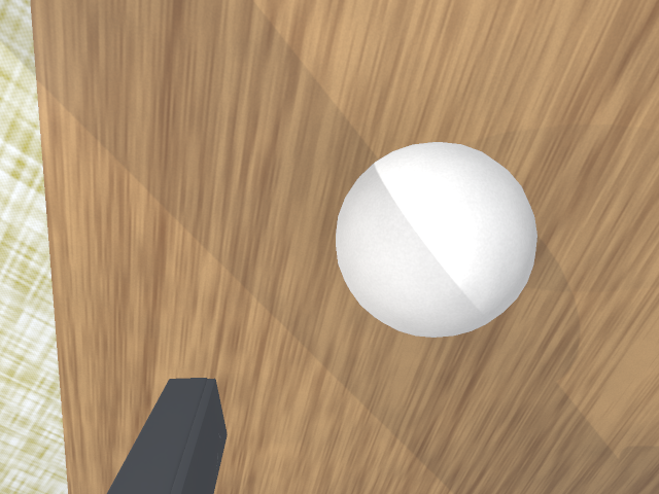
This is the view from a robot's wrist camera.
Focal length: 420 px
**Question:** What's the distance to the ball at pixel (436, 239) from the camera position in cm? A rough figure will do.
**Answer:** 12 cm

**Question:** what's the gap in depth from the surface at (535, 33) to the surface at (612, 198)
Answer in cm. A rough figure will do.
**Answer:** 3 cm

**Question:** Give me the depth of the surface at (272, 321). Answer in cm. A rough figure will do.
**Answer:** 21 cm

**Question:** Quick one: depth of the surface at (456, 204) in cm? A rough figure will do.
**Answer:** 12 cm

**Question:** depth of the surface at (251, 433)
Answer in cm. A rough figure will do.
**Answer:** 24 cm

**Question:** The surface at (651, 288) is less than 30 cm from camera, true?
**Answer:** Yes

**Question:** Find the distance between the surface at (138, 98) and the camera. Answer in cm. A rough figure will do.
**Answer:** 16 cm

